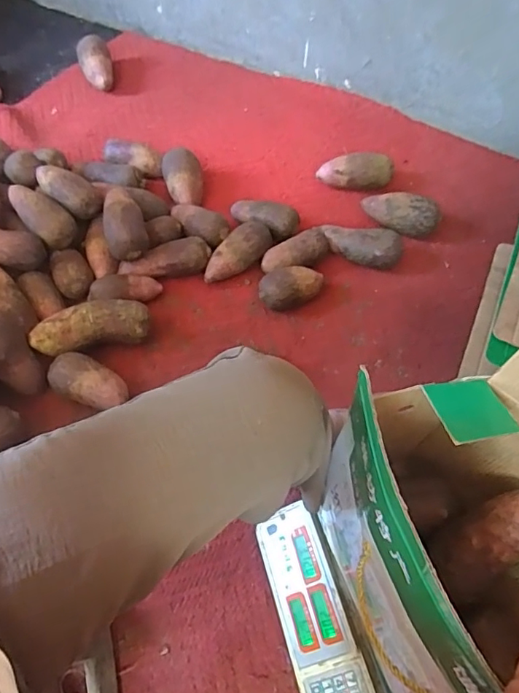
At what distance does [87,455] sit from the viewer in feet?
1.125

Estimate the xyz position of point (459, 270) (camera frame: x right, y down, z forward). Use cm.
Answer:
(39.7, -15.1, 97.7)

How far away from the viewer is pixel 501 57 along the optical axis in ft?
3.362

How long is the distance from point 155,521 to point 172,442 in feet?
0.181

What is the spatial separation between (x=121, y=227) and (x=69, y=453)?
23.85 inches

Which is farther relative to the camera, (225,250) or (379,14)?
(379,14)

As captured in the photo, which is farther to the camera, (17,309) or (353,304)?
(353,304)

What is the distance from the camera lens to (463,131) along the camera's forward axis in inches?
46.40

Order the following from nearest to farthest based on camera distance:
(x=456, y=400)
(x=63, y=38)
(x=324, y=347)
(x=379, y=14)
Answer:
(x=456, y=400)
(x=324, y=347)
(x=379, y=14)
(x=63, y=38)

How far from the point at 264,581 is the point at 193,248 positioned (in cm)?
57.9

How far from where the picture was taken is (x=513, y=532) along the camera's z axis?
1.588 feet

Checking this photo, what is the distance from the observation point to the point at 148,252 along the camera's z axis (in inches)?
36.97

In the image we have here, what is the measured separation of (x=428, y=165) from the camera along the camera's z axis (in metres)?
1.133

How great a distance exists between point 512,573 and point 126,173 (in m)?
0.967

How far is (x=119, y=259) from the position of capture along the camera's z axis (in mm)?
915

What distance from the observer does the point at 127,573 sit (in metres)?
0.348

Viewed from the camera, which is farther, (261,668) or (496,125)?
(496,125)

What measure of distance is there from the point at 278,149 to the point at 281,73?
276 mm

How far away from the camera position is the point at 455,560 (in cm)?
51.7

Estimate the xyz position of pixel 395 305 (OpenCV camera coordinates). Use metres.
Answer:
(0.260, -0.079, 0.944)

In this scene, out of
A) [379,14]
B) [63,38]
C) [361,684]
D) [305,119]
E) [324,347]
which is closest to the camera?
[361,684]

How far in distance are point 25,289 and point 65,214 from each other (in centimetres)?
15.2

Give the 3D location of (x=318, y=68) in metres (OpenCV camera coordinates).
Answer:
(0.149, -0.697, 1.234)
